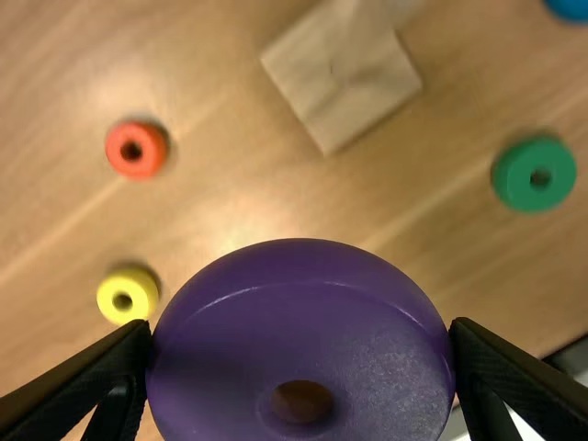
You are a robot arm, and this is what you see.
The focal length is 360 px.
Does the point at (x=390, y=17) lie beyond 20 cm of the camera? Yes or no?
Yes.
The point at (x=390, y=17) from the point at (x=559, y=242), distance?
22.7 cm.
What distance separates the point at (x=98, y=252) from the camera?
30.2 cm.
